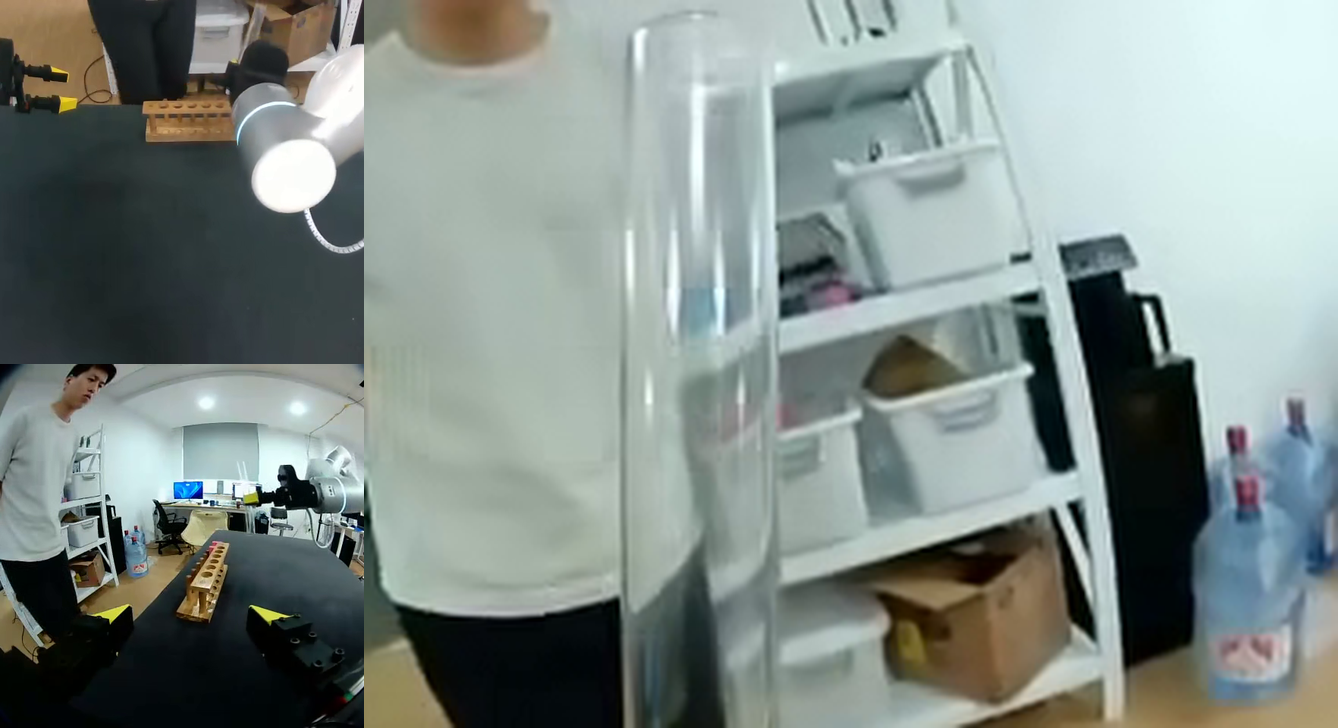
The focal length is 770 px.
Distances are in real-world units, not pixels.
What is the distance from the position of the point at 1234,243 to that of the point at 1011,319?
0.717m

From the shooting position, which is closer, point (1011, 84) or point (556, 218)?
point (556, 218)

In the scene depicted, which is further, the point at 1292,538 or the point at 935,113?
the point at 935,113

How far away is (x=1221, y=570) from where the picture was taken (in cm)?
140.7

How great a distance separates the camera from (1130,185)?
6.173 feet

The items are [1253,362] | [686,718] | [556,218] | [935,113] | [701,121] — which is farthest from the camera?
[1253,362]

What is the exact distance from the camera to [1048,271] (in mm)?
1400

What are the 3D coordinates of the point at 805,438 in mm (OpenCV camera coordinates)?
(-78, 128, 1321)

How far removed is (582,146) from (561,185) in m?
0.035

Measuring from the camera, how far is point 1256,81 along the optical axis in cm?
187.6

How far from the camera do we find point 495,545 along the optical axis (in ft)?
1.652

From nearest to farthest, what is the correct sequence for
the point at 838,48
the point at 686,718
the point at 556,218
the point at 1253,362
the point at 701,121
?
the point at 686,718 → the point at 701,121 → the point at 556,218 → the point at 838,48 → the point at 1253,362

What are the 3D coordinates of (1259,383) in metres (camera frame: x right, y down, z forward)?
(1.181, 0.009, 1.974)

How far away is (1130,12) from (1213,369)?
0.991 m

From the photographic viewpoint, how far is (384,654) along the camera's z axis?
9.080ft

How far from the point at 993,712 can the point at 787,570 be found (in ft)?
1.749

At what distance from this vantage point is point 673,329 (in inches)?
3.85

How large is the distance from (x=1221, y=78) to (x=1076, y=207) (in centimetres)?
63.7

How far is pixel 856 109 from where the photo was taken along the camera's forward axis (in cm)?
179.4

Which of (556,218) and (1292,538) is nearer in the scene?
(556,218)

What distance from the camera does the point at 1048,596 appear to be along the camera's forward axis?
4.957ft

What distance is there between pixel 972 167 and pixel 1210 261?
3.136 feet

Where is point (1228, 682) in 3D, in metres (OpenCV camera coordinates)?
(0.839, 0.634, 1.396)
